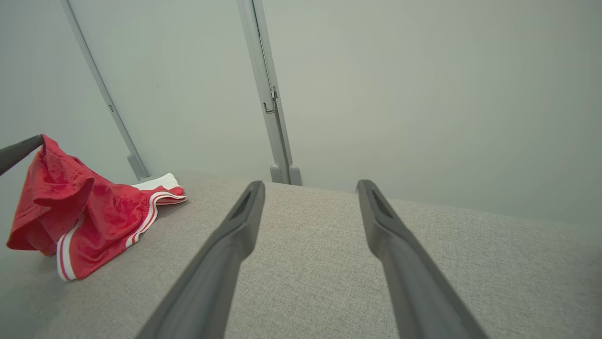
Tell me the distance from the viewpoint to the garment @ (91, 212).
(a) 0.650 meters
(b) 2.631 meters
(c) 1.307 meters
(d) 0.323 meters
d
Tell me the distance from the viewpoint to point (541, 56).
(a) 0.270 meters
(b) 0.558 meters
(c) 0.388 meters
c
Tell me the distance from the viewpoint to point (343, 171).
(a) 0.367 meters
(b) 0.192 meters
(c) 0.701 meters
c
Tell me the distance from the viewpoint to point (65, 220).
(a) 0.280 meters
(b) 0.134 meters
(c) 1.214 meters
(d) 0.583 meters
a
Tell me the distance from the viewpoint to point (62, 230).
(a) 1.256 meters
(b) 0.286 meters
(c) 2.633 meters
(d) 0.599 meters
b
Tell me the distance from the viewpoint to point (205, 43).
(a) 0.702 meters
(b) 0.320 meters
a
